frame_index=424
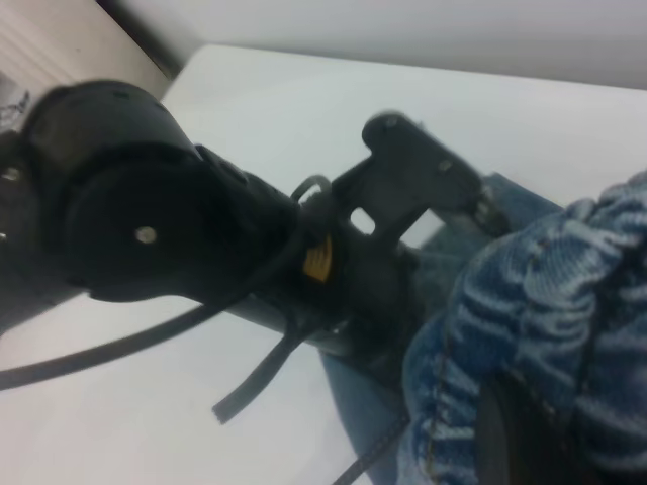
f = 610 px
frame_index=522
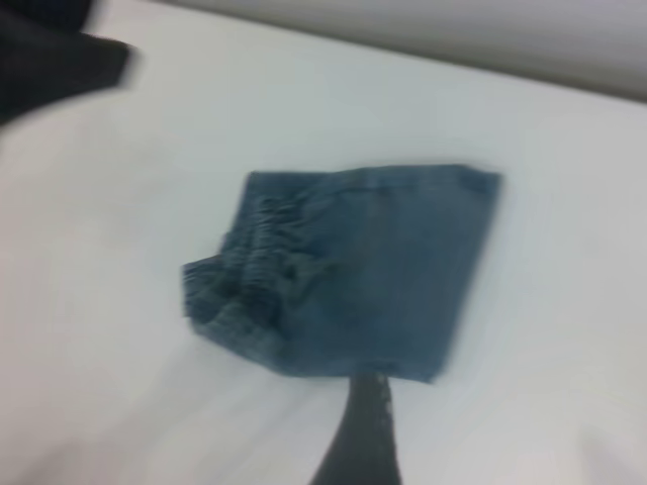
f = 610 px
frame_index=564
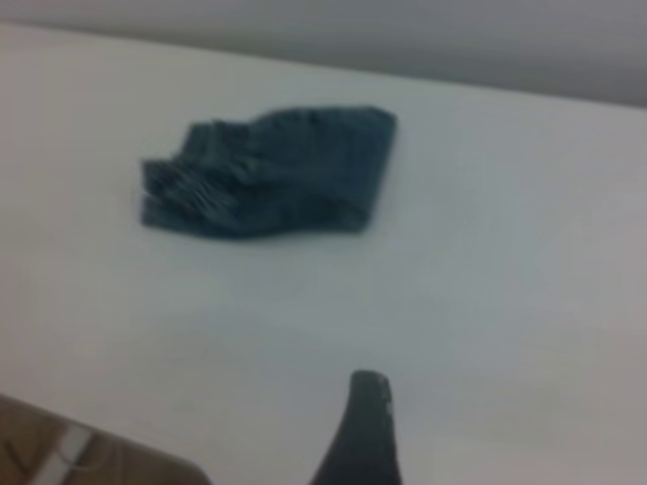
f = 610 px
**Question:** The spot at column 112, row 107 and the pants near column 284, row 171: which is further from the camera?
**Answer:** Farther: the spot at column 112, row 107

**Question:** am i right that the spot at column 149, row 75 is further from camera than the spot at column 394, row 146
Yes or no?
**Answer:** Yes

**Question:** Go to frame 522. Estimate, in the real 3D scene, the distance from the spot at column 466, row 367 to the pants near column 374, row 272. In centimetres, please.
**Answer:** I'd say 11.9 cm.

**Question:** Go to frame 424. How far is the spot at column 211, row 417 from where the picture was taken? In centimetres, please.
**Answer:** Close to 52.7 cm.

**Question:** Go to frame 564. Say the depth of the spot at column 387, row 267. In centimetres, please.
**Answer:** Close to 62.8 cm.

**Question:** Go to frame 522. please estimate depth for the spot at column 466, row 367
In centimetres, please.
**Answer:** Depth: 53.3 cm.

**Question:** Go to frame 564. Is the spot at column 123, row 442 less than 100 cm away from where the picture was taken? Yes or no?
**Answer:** Yes

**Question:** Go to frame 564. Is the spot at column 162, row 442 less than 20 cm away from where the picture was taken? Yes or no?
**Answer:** No

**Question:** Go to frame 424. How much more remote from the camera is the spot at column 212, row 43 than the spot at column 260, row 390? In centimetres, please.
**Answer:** It's 41.5 cm farther away.

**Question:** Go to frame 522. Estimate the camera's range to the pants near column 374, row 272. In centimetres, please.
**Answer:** It's about 57.7 cm away.

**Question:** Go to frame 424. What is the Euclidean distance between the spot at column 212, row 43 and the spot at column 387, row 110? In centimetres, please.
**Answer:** Roughly 42.8 cm in a straight line.

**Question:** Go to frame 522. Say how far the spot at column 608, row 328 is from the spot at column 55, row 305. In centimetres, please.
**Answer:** About 61.7 cm apart.

